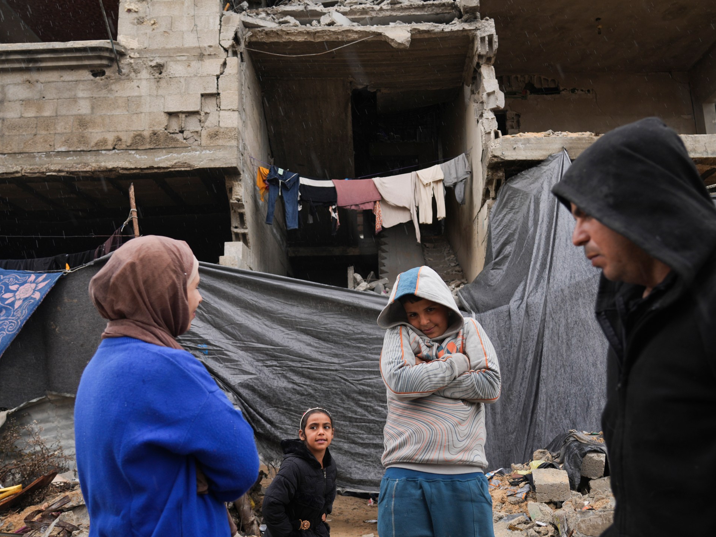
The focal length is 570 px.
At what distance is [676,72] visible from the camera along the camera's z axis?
39.5 ft

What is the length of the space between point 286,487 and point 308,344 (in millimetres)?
2646

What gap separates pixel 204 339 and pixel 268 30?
16.3ft

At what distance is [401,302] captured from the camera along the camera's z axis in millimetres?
2685

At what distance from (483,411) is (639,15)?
34.7 feet

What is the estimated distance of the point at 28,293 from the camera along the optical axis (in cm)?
565

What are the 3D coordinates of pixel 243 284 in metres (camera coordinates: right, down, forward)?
(-1.17, 0.16, 5.84)

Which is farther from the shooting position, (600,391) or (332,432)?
(600,391)

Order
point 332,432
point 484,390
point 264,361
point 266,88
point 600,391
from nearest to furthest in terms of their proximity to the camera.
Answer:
1. point 484,390
2. point 332,432
3. point 600,391
4. point 264,361
5. point 266,88

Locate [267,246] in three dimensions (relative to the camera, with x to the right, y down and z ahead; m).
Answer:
(-1.52, -0.37, 9.57)

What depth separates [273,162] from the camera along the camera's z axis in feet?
35.7

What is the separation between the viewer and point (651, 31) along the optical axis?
10.8 meters

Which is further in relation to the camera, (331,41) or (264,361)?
(331,41)

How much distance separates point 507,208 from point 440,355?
5076mm

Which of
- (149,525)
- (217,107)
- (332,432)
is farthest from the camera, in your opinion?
(217,107)

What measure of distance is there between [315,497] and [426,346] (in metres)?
1.31

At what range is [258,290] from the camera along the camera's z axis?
230 inches

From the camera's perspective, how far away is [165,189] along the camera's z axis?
8.76 meters

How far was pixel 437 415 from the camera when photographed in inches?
90.3

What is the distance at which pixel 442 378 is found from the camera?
2261mm

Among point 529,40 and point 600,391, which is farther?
point 529,40

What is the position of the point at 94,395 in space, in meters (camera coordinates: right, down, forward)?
(-0.74, 0.36, 1.60)

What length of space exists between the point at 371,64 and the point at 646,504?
29.7 ft
